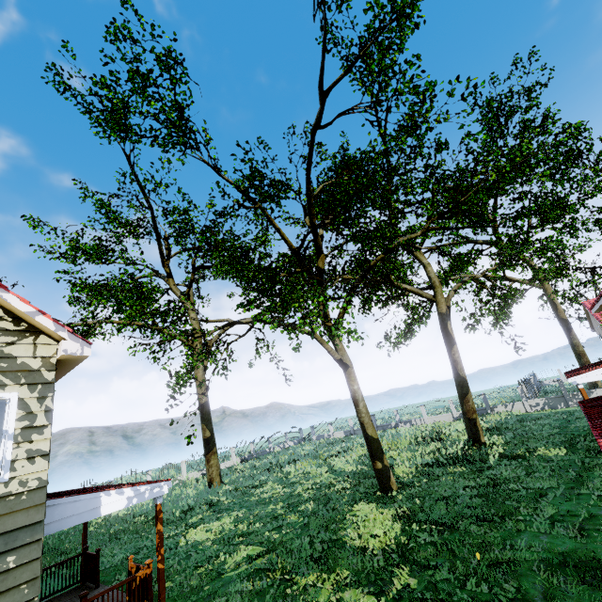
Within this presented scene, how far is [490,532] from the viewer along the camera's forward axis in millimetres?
8211

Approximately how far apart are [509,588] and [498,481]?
7040mm

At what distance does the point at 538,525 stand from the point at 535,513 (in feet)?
2.58

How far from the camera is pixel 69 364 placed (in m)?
6.41

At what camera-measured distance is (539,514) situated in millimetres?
8523

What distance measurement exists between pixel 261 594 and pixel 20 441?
704 centimetres

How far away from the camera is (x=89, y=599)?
6.80 meters

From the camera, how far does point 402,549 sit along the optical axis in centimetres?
823

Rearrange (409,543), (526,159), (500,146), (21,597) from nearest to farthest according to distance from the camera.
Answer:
(21,597)
(409,543)
(526,159)
(500,146)

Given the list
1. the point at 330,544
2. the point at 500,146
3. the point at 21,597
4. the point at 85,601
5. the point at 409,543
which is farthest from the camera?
the point at 500,146

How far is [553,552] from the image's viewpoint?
22.7 feet

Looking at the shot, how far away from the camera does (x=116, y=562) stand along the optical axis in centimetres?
1232

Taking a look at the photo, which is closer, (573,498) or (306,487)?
(573,498)

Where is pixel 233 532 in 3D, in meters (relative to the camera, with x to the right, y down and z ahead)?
(-2.92, 10.06, 13.06)

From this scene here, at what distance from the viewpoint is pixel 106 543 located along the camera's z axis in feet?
50.5

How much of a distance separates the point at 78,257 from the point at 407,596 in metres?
33.1

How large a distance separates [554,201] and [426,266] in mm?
26701

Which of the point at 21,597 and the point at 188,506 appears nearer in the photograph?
the point at 21,597

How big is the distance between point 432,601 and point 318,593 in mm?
2669

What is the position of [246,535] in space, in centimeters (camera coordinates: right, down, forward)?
(-220, 956, 1226)

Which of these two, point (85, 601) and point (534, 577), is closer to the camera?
point (534, 577)

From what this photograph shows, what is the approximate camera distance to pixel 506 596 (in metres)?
5.84

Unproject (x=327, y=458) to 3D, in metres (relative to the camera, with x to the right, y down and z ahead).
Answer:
(2.27, 13.32, 25.45)
